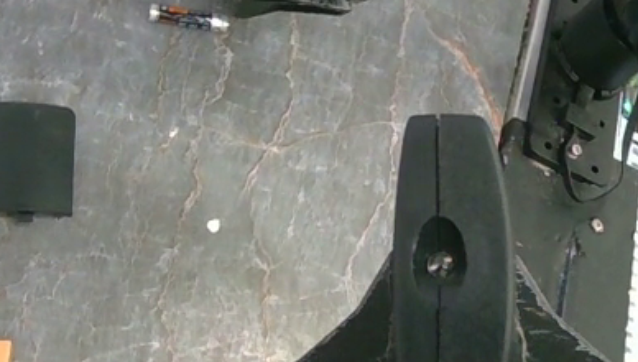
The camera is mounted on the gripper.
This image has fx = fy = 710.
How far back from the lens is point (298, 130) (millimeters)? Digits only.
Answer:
426
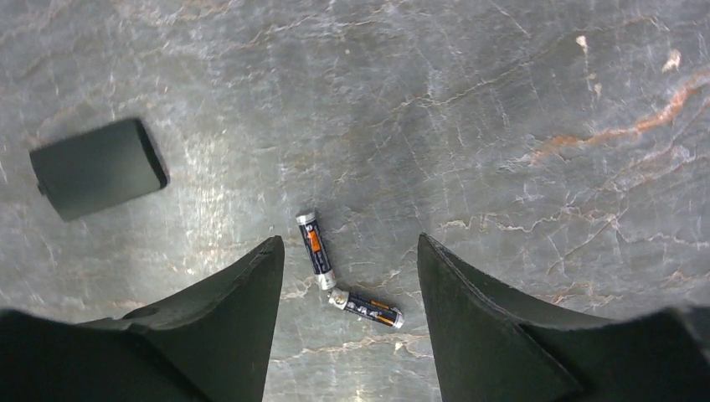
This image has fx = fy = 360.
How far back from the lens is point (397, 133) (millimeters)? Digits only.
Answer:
184
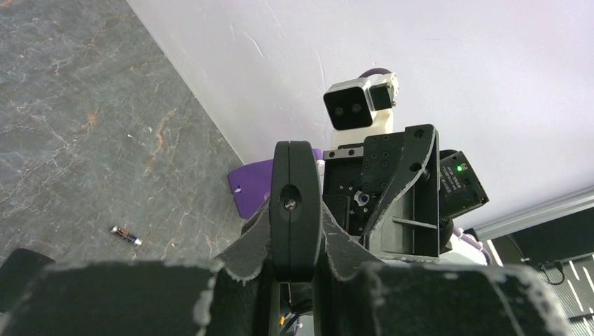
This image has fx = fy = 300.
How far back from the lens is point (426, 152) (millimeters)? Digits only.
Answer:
212
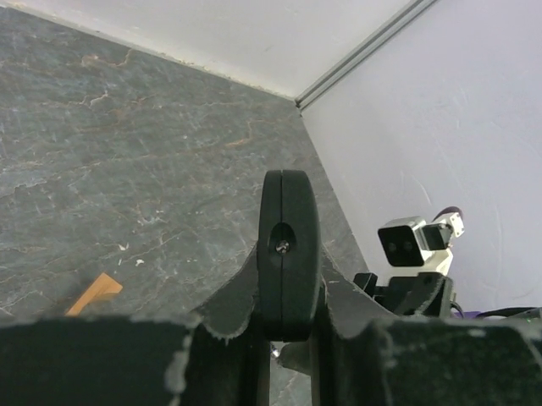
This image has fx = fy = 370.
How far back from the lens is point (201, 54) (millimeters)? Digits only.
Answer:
695
